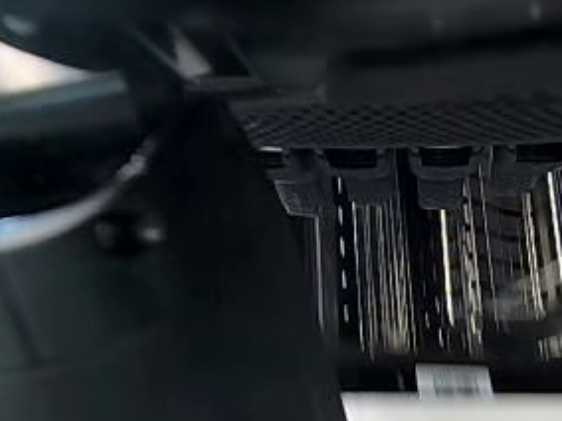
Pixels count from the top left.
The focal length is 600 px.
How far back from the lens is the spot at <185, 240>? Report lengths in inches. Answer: The camera is 2.0 inches from the spot at <185, 240>.
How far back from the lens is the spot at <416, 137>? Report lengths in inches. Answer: Maybe 3.4 inches.
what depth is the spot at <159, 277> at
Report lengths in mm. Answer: Roughly 50 millimetres from the viewpoint.
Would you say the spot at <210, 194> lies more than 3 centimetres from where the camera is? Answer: Yes
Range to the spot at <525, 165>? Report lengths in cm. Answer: Looks like 11.1 centimetres.
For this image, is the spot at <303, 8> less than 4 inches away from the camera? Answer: Yes
